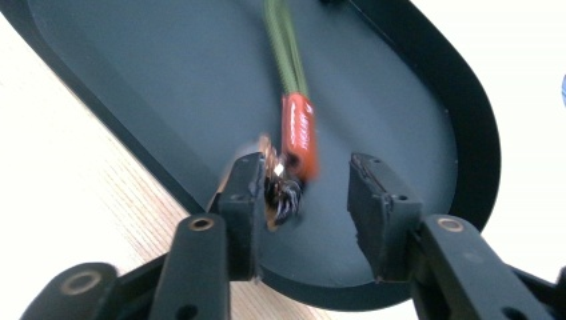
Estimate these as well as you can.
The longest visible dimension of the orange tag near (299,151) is 0.05 m.
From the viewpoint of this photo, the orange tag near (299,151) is 0.14 m away.
